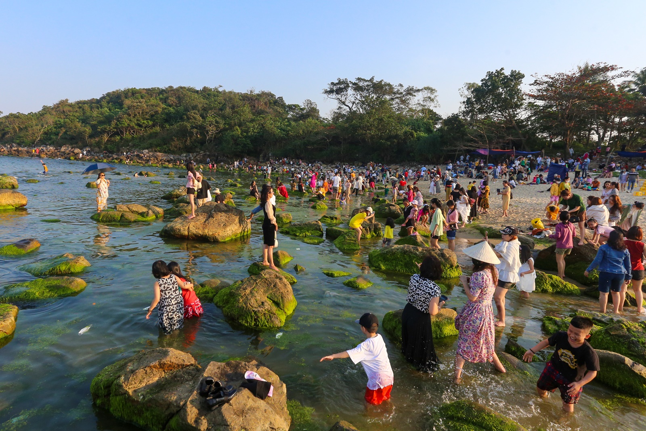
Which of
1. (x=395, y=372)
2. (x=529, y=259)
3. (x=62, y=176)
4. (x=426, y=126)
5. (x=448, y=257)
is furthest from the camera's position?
(x=426, y=126)

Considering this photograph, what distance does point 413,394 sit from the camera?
485 centimetres

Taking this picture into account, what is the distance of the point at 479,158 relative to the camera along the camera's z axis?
42750mm

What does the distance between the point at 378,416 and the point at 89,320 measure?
574 cm

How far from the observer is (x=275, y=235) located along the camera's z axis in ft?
30.5

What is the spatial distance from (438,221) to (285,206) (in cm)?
1317

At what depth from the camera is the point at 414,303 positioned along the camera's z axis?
4969 mm

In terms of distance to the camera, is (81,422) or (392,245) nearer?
(81,422)

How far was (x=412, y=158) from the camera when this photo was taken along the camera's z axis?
171 feet

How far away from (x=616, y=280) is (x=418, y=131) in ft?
160

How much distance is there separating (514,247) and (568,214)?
9.73ft

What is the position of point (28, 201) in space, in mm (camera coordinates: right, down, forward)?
(-16910, -788, 20031)

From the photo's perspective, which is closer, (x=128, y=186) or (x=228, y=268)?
(x=228, y=268)

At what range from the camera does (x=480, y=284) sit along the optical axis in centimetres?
470

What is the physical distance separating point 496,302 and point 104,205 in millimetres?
17223

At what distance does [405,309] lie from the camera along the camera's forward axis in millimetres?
5156

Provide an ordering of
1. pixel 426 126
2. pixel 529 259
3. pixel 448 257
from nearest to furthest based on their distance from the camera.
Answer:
pixel 529 259
pixel 448 257
pixel 426 126

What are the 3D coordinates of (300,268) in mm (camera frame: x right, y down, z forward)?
(-649, 1531, 10102)

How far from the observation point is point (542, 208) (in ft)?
65.9

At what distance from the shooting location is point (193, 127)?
70562 millimetres

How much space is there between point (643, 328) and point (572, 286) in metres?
3.02

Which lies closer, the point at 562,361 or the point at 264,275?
the point at 562,361

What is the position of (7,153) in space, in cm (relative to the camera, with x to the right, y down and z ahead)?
(-6740, -1318, 7444)
